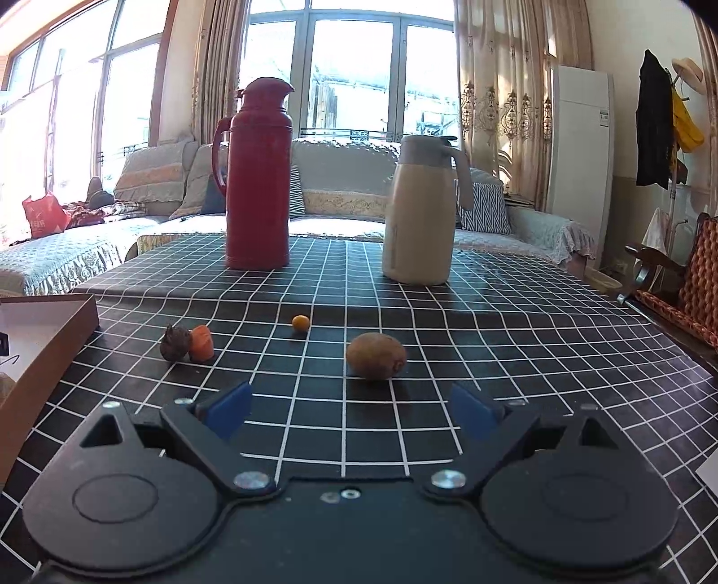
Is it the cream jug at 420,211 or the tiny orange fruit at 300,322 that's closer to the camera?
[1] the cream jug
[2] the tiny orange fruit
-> 2
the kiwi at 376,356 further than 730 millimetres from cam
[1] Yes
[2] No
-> 2
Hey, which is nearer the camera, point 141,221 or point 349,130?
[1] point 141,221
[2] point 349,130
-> 1
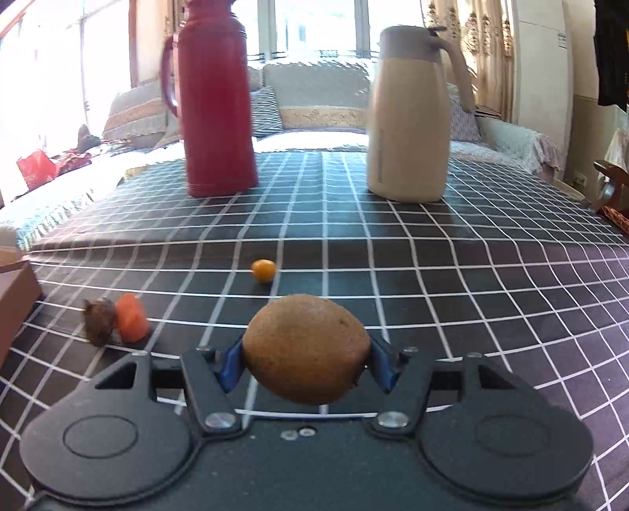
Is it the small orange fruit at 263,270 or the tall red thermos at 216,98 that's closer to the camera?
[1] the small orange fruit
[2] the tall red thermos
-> 1
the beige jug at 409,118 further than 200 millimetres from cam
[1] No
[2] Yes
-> 2
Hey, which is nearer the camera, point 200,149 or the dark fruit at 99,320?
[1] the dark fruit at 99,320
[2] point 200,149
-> 1
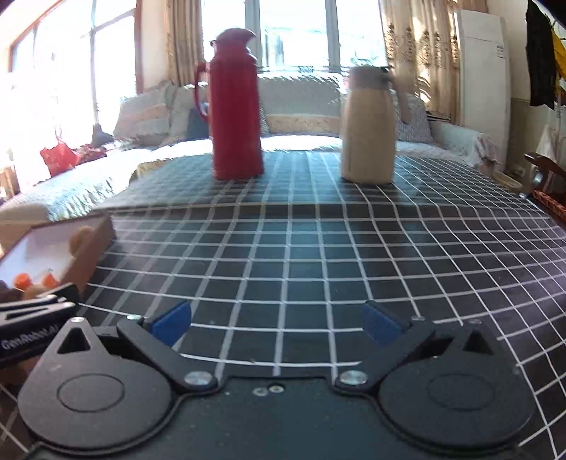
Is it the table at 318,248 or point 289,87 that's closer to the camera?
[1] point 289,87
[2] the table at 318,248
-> 2
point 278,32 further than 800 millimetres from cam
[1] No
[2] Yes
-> 2
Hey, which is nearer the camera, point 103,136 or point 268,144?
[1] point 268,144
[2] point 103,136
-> 1
